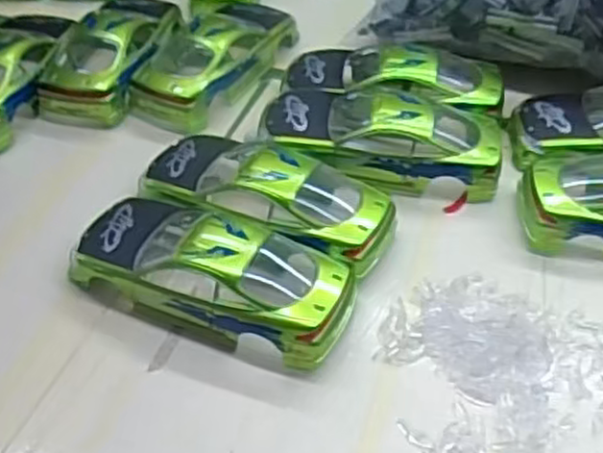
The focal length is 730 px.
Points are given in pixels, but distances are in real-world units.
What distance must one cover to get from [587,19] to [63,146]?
30.3cm

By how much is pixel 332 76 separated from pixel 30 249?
0.194m

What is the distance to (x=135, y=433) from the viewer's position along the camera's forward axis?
0.286 m

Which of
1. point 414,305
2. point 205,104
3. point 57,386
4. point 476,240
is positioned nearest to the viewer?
point 57,386

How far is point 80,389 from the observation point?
30.0cm

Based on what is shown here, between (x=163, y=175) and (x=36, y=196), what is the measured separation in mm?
76

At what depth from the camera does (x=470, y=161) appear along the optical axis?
1.236ft

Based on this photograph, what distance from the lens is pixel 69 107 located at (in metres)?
0.419

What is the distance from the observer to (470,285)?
0.342 metres

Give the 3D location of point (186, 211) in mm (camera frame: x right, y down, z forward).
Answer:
(-55, -7, 347)

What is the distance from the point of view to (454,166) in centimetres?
37.5

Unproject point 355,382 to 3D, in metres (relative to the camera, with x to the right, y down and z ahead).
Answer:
(0.023, 0.066, 0.306)

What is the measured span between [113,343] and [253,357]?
6.1cm

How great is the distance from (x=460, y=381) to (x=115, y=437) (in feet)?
0.467

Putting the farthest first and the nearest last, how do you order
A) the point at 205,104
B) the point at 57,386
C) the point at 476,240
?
the point at 205,104, the point at 476,240, the point at 57,386

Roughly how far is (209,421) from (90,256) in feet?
0.317

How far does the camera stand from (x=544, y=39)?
424mm

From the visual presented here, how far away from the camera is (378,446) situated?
0.283 m

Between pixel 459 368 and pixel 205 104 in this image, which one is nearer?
pixel 459 368

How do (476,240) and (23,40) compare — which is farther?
(23,40)

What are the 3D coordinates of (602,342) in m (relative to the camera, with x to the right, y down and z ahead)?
(0.132, 0.051, 0.318)

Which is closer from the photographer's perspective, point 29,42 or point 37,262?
point 37,262

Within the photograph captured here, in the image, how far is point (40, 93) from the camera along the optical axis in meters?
0.422
